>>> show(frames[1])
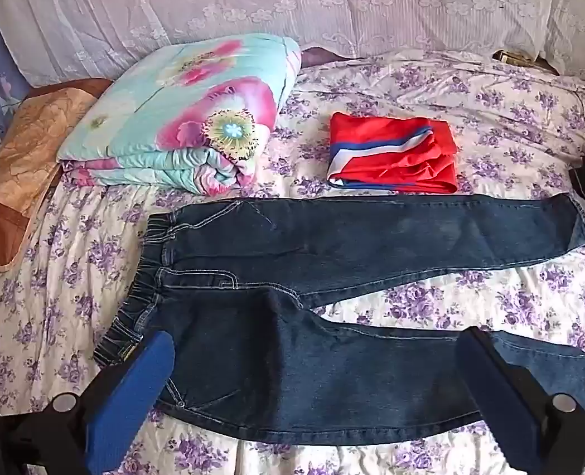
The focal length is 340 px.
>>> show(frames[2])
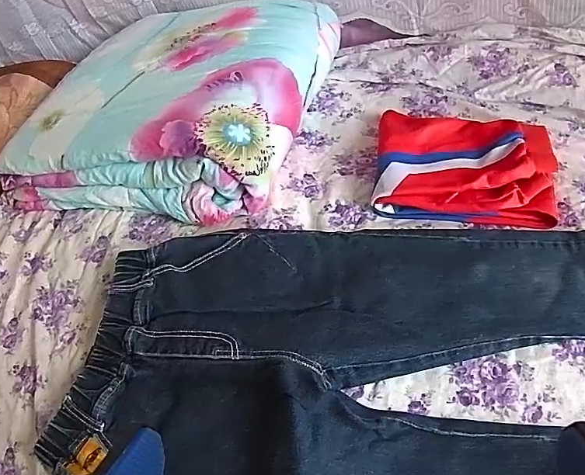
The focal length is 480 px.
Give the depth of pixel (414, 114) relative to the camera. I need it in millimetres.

663

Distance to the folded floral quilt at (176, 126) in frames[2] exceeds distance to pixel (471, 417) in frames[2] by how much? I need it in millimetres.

158

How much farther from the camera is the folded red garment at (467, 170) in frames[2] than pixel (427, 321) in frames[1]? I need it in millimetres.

141

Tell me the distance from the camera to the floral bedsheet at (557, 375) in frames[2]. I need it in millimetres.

370

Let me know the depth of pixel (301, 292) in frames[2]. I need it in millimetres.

457

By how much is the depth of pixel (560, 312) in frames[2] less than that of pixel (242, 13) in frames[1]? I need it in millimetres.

267

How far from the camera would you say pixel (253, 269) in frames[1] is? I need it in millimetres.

435

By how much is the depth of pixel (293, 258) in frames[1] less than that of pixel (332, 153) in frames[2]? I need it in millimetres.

190

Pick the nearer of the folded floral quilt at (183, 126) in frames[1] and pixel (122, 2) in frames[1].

folded floral quilt at (183, 126) in frames[1]

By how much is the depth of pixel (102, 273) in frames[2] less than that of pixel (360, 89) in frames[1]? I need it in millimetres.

173

